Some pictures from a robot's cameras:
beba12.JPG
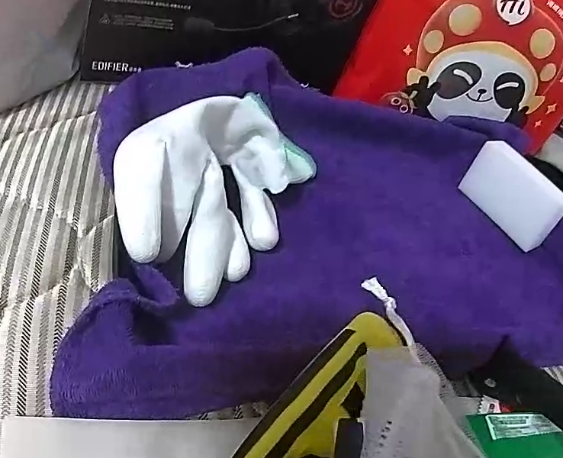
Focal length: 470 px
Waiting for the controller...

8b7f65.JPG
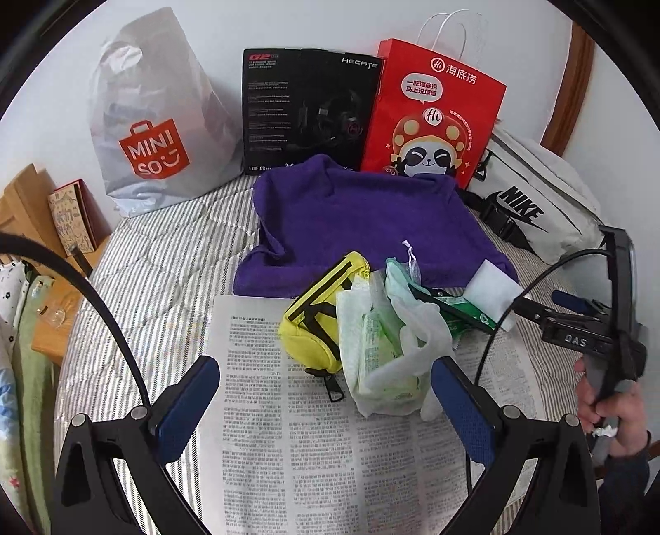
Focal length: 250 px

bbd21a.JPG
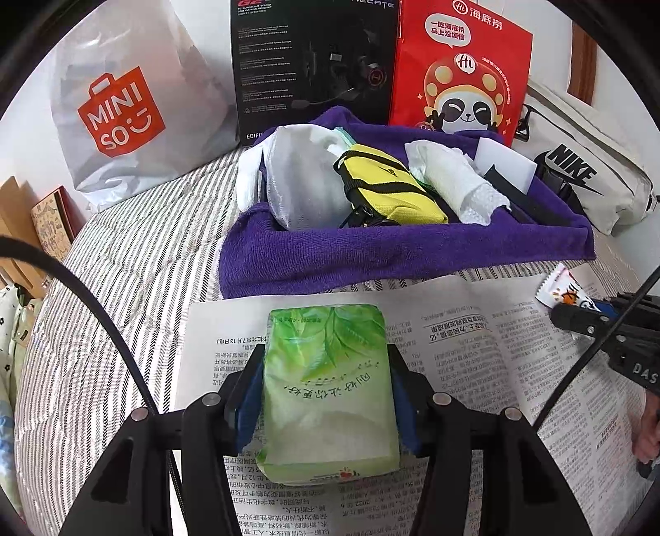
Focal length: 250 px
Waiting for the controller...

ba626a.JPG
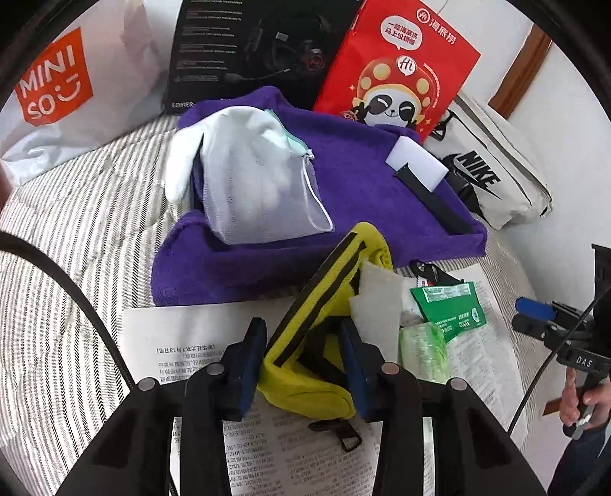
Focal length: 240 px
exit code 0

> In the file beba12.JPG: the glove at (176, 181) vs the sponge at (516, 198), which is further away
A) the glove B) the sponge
B
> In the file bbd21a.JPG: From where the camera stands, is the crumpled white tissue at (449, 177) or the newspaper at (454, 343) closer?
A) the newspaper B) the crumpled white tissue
A
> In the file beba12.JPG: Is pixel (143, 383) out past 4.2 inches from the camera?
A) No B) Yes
B
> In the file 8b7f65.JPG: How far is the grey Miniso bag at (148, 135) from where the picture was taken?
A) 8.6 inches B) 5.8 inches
A
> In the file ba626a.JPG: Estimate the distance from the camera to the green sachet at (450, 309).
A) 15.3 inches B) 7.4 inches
B
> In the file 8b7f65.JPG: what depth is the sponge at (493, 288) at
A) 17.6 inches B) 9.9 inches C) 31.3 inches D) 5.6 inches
B
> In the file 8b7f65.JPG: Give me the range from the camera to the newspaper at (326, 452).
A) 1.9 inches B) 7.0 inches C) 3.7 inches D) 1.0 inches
B
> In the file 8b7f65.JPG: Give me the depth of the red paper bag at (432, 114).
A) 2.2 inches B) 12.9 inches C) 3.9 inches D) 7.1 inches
B
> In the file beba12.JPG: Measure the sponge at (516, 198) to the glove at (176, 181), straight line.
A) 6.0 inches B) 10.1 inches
B
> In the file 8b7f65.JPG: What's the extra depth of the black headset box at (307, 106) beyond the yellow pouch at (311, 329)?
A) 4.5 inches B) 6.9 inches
A
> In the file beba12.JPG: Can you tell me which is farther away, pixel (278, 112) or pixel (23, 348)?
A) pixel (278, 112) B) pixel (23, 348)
A
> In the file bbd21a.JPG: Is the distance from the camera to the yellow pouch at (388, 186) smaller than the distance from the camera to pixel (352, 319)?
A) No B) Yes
A
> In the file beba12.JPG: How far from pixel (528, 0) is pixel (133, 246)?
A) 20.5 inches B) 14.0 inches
B
